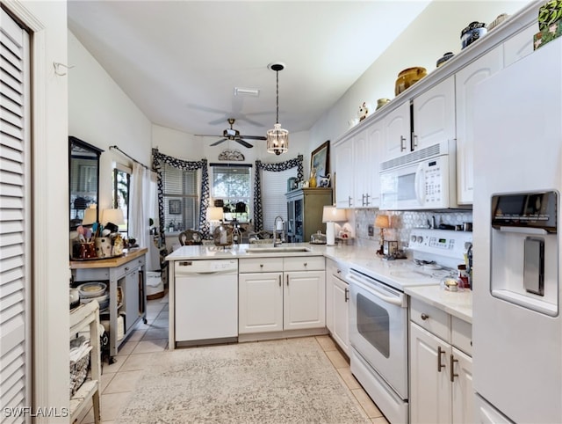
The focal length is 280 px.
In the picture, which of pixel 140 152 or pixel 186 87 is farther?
pixel 140 152

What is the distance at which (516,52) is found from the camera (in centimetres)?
129

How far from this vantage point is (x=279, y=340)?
3023mm

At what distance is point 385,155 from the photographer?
242cm

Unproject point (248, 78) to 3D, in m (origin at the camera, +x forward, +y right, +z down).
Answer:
(3.51, -0.41, -1.67)

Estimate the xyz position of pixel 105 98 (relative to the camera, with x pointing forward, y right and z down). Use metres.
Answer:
(3.40, -2.12, -1.37)

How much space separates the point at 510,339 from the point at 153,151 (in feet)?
18.7

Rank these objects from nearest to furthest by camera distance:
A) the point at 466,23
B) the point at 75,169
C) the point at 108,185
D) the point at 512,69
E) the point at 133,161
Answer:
the point at 512,69
the point at 466,23
the point at 75,169
the point at 108,185
the point at 133,161

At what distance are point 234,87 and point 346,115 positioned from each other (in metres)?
1.57

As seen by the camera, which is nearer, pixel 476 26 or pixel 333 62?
pixel 476 26

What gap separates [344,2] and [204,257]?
2.57 m

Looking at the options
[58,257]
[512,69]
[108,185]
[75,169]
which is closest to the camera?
[512,69]

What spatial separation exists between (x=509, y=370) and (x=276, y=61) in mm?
3206

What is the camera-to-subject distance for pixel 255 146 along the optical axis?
642cm

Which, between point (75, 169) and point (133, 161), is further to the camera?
point (133, 161)

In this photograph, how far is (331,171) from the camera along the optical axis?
4.46 meters

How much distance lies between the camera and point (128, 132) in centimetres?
420

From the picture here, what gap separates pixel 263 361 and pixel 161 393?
2.89 ft

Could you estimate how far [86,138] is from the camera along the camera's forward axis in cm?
297

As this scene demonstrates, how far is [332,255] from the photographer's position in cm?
289

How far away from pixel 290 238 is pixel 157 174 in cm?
283

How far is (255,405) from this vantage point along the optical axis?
198 centimetres

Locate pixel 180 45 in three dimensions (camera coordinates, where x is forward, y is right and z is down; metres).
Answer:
(2.82, -1.01, -1.67)
